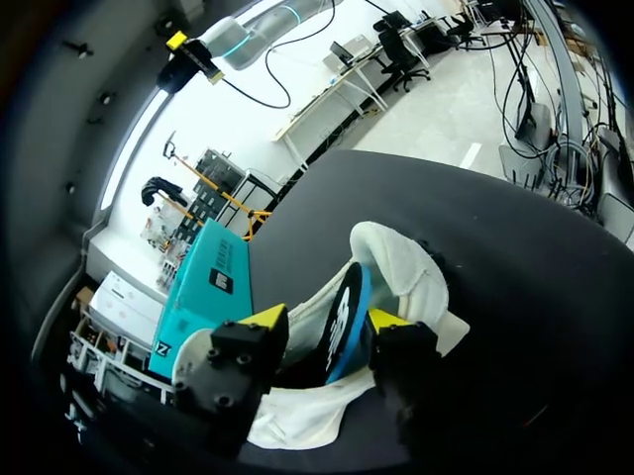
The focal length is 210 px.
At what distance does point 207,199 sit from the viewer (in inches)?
95.04

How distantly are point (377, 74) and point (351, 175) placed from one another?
339.4 centimetres

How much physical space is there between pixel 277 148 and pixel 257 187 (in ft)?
2.11

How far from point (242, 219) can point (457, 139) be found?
290.7 cm

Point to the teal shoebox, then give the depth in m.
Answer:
(210,298), 0.328 m

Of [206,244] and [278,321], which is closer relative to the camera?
[278,321]

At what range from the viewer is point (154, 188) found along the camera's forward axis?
1811 millimetres

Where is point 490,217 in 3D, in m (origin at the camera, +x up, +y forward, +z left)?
(0.016, 0.158, -0.170)

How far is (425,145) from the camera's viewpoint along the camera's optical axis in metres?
1.48

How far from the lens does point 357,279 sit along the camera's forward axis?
114mm

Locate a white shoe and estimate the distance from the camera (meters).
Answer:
[401,261], 0.099 meters

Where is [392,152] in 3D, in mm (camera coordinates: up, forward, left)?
(749, 1770, -667)

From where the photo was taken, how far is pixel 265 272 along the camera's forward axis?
44.6 centimetres

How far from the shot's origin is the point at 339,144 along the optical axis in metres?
2.80

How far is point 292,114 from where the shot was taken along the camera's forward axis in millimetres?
2625

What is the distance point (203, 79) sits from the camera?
1.98m

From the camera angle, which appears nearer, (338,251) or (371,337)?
(371,337)

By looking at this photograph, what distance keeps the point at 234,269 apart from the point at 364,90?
3133 mm

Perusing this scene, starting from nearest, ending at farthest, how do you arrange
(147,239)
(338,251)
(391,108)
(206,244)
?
(338,251), (206,244), (391,108), (147,239)
